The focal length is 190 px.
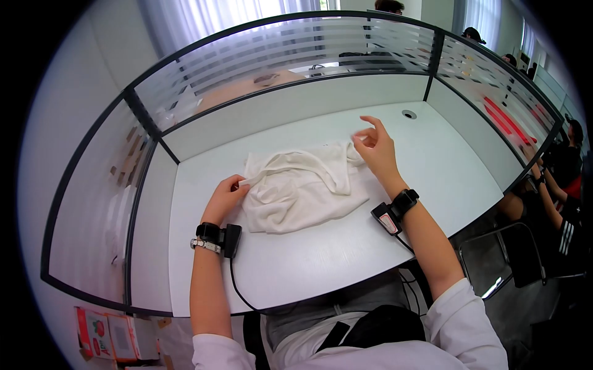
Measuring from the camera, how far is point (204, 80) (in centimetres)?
37.3

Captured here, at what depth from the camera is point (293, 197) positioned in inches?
16.41

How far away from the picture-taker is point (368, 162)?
36.2cm

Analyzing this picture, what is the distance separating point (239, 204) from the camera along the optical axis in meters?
0.43

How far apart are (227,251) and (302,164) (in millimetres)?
266

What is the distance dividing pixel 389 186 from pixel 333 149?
0.630 ft

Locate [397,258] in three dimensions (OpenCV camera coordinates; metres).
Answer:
(0.177, 0.120, 0.331)

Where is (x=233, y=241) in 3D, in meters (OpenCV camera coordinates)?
(-0.148, 0.087, 0.356)

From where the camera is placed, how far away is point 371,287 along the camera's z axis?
18.06 inches

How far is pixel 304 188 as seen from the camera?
0.43 meters

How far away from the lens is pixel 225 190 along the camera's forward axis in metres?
0.38

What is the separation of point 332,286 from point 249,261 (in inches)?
6.81

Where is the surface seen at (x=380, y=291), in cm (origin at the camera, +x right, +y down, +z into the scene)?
(19.8, 25.2, 44.4)

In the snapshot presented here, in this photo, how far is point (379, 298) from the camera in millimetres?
423

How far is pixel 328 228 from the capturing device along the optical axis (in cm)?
38.6
